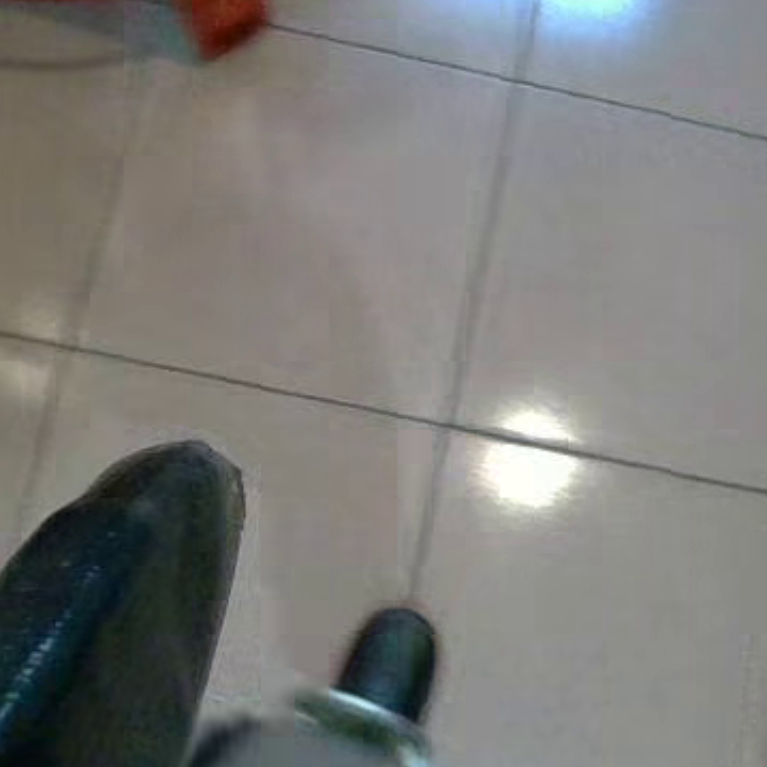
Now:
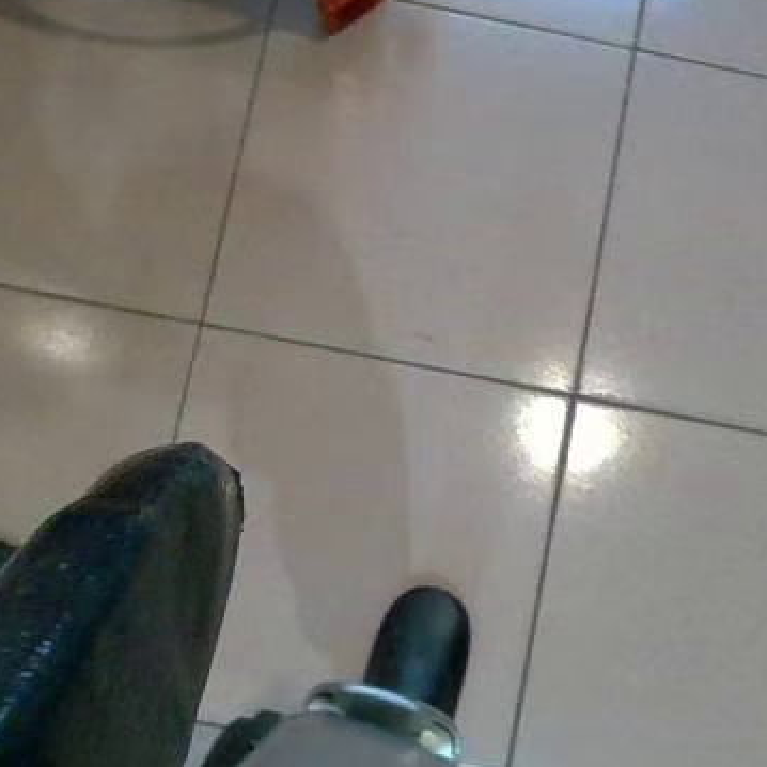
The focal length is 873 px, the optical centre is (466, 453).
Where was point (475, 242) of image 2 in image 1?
[353, 270]
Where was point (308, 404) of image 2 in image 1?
[180, 431]
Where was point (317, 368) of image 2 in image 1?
[190, 395]
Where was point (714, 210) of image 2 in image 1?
[595, 241]
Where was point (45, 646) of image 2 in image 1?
on the gripper
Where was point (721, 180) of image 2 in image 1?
[602, 212]
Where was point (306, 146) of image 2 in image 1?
[186, 173]
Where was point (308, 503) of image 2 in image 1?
hidden
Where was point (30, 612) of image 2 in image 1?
on the gripper
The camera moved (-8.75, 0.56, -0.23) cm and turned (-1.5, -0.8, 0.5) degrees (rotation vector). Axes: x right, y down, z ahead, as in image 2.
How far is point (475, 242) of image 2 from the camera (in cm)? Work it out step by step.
In image 1: (353, 270)
Lens distortion: small
Corrected for the turn = (353, 270) rotated by (1.5, 0.8, -0.5) degrees = (363, 247)
Shift in x = 363 - 475 = -112 px
Pixels from centre = 363 - 466 = -103 px
Depth = (focal length · move right - pixels from centre · move ahead) / shift = (873 · (-8.75) - (-103) · (-0.23)) / (-112) = (-7638.75 - 23.69) / (-112) = -7662.44 / (-112) = 68.4 cm
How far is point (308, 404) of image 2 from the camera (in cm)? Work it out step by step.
In image 1: (180, 431)
Lens distortion: small
Corrected for the turn = (180, 431) rotated by (1.5, 0.8, -0.5) degrees = (193, 411)
Shift in x = 193 - 308 = -115 px
Pixels from centre = 193 - 466 = -273 px
Depth = (focal length · move right - pixels from centre · move ahead) / shift = (873 · (-8.75) - (-273) · (-0.23)) / (-115) = (-7638.75 - 62.79) / (-115) = -7701.54 / (-115) = 67.0 cm
